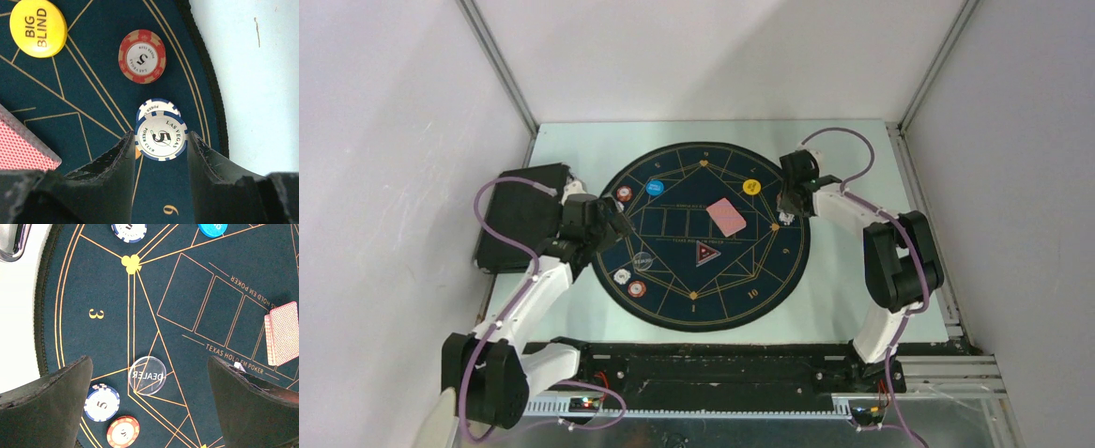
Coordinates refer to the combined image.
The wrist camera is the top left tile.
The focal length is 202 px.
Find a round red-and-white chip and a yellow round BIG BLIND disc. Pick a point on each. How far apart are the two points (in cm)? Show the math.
Round red-and-white chip: at (142, 56), depth ≈ 16.9 cm
Yellow round BIG BLIND disc: at (38, 28), depth ≈ 17.5 cm
Gap in the image plane ≈ 9.6 cm
Depth gap = 17.5 - 16.9 = 0.6 cm
Straight-line distance = √(gap in the image plane² + depth gap²) = √(9.6² + 0.6²) = 9.6 cm
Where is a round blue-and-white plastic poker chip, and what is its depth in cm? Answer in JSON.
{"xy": [161, 137], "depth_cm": 14.6}
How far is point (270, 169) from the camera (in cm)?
20.5
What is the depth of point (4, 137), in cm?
19.0
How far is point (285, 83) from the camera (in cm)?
18.4
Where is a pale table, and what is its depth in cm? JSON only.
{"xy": [290, 70], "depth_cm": 18.1}
